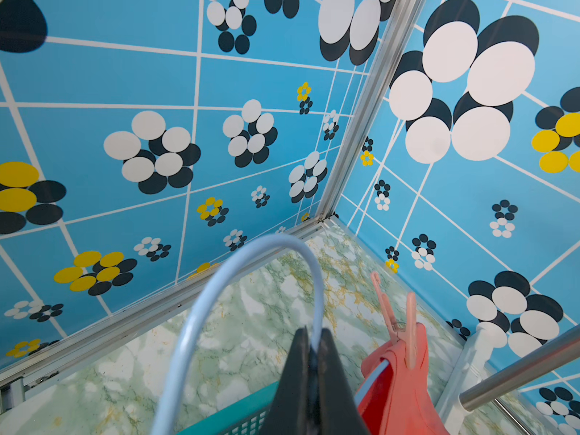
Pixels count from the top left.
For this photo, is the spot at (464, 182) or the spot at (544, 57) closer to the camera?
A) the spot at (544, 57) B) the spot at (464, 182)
A
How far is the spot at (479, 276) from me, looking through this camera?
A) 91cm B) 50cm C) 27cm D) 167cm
B
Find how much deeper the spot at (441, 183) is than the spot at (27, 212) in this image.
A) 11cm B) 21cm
B
